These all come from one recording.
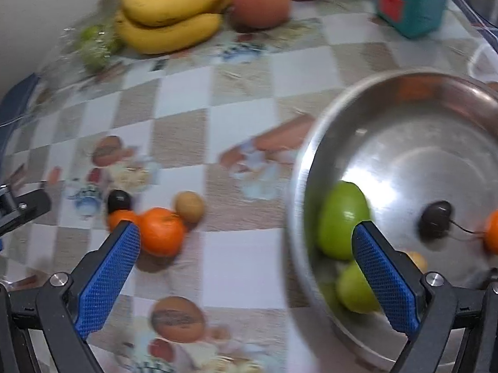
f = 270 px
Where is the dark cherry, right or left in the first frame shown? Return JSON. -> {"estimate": "right"}
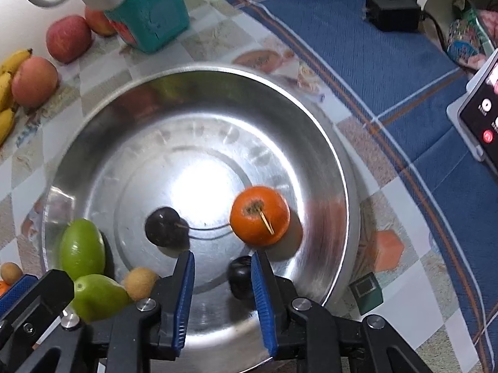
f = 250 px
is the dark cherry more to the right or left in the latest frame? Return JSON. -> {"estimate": "left"}
